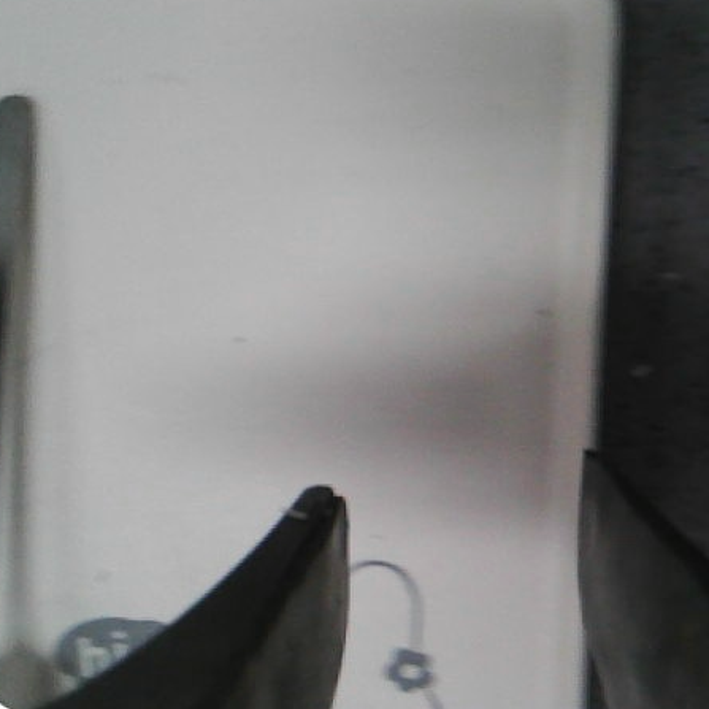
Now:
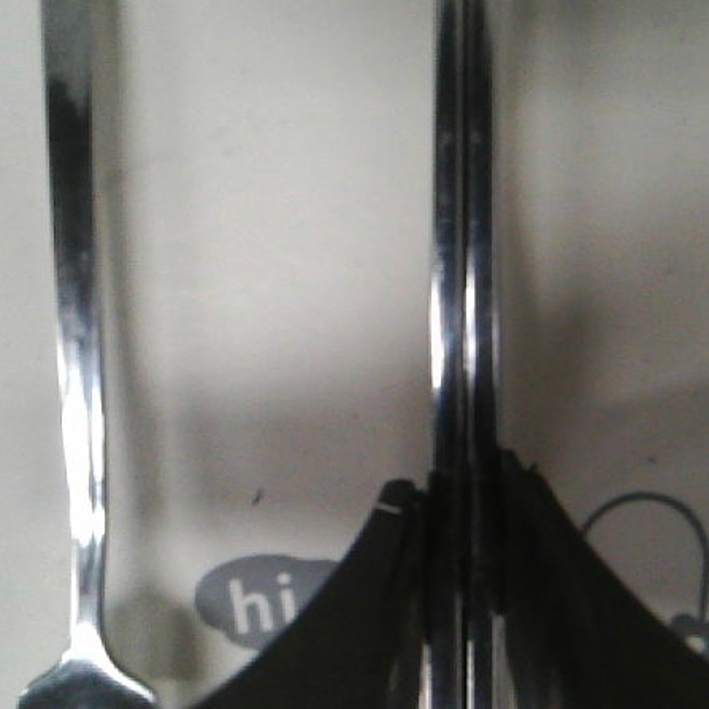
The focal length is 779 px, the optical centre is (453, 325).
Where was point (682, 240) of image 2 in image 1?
[386, 391]
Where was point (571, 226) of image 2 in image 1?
[315, 384]
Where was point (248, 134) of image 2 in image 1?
[105, 332]
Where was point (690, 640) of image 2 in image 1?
[408, 668]
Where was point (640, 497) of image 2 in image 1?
[370, 565]
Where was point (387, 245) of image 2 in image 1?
[196, 400]
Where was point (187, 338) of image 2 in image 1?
[60, 466]
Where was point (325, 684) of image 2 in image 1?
on the gripper
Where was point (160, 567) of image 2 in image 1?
[35, 632]
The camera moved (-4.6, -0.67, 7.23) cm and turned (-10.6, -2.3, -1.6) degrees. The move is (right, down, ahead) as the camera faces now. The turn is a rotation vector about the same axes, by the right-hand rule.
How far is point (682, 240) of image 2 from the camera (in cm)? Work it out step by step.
Match in image 1: (386, 391)
Lens distortion: small
With the camera's turn undone = (386, 391) rotated by (10.6, 2.3, 1.6) degrees = (418, 245)
Disparity in x = 418 − 682 = -264 px
Pixels from centre = 418 − 453 = -35 px
Depth = (focal length × move right − pixels from centre × move ahead) ÷ disparity = (779 × (-4.6) − (-35) × 7.23) ÷ (-264) = (-3583.4 − (-253.05)) ÷ (-264) = -3330.35 ÷ (-264) = 12.6 cm
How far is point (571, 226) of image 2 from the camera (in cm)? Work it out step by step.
Match in image 1: (315, 384)
Lens distortion: small
With the camera's turn undone = (315, 384) rotated by (10.6, 2.3, 1.6) degrees = (347, 236)
Disparity in x = 347 − 571 = -224 px
Pixels from centre = 347 − 453 = -106 px
Depth = (focal length × move right − pixels from centre × move ahead) ÷ disparity = (779 × (-4.6) − (-106) × 7.23) ÷ (-224) = (-3583.4 − (-766.38)) ÷ (-224) = -2817.02 ÷ (-224) = 12.6 cm
